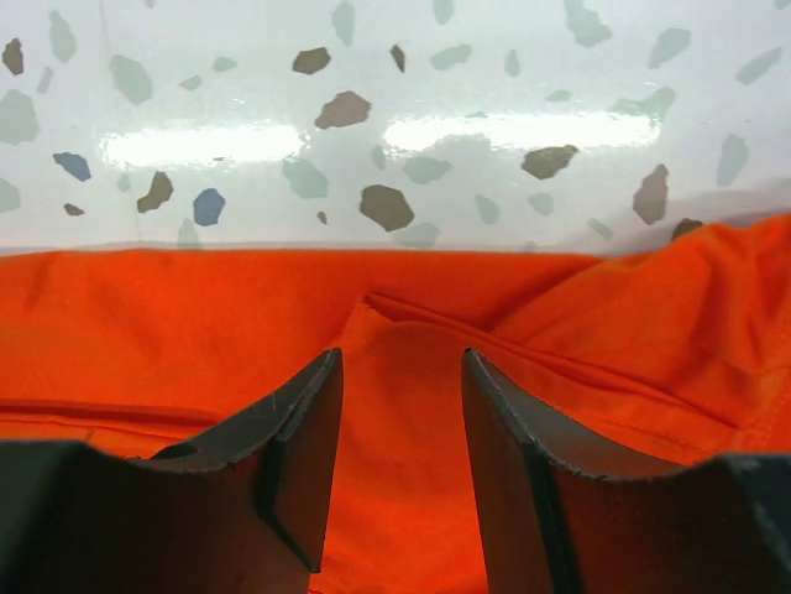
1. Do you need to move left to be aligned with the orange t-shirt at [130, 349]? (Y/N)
Y
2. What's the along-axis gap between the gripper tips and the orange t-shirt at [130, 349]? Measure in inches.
1.2
